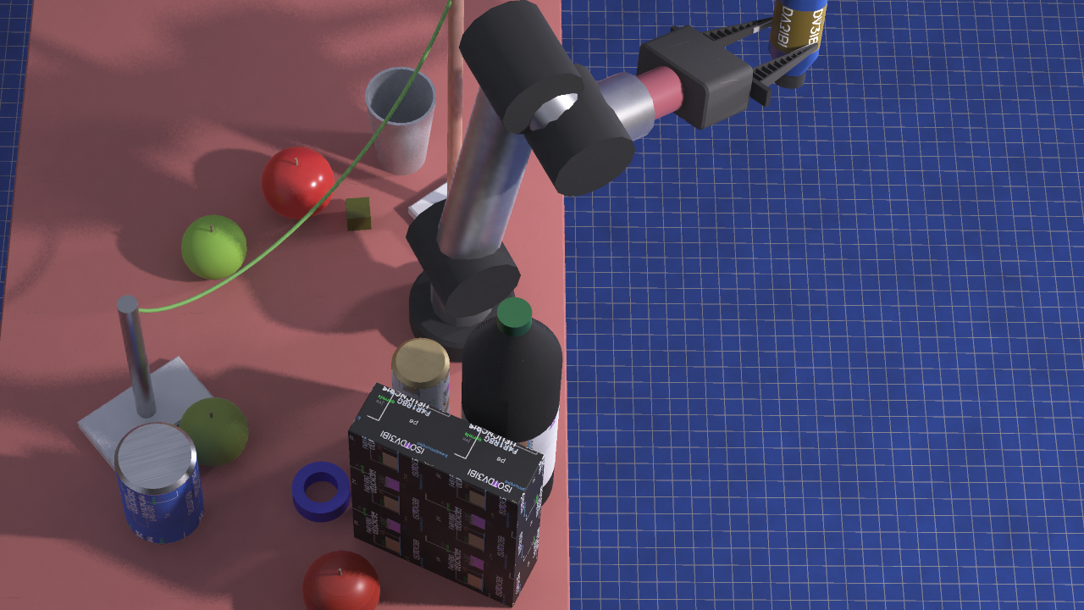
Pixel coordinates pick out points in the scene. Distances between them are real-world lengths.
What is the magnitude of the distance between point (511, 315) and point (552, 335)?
0.08 metres

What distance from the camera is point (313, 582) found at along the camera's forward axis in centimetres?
258.7

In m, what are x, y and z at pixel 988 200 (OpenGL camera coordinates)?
(0.584, 0.137, -3.754)

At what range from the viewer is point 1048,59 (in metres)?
3.87

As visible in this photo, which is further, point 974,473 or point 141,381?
point 974,473

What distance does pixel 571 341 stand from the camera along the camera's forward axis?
3627mm

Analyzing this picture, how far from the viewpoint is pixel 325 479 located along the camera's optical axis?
2.70 meters

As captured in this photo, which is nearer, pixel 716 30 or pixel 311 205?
pixel 716 30

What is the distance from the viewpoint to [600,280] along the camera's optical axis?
3674mm

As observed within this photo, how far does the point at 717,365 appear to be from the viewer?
11.864 feet

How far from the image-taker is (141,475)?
2.58m

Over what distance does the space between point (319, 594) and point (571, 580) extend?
91.2cm

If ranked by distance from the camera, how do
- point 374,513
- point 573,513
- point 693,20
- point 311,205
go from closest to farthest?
point 374,513 < point 311,205 < point 573,513 < point 693,20

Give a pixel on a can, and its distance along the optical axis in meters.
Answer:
[159,482], 2.574 meters

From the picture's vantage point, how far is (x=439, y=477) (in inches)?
97.80

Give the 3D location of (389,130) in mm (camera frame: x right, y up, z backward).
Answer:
(-149, 170, -2795)

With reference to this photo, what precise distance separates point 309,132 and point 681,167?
96.0 cm

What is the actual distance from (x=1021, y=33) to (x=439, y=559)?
5.202 feet
